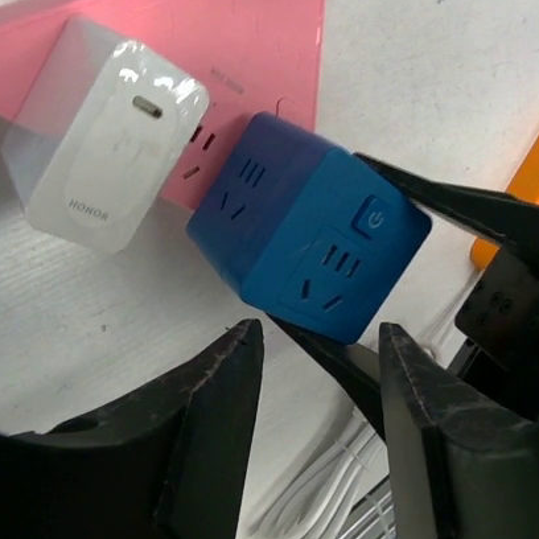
Prompt: After trading the spots of the pink power strip and the white charger, which way would the white charger have moved in the picture, right or left? Format: JSON
Response: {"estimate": "right"}

Prompt: Sorting by position in the frame with the lowest in the image listed first, which of the white charger or the blue plug adapter comes first? Format: JSON
Response: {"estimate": "the blue plug adapter"}

Prompt: Suppose I rotate this shot 90° clockwise to make it portrait. Will the pink power strip sit higher or lower in the frame than the white charger? Format: JSON
Response: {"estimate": "lower"}

Prompt: A graduated filter darkens the photo progressively toward its top edge. Which of the blue plug adapter or the pink power strip gets darkened more? Format: JSON
Response: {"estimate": "the pink power strip"}

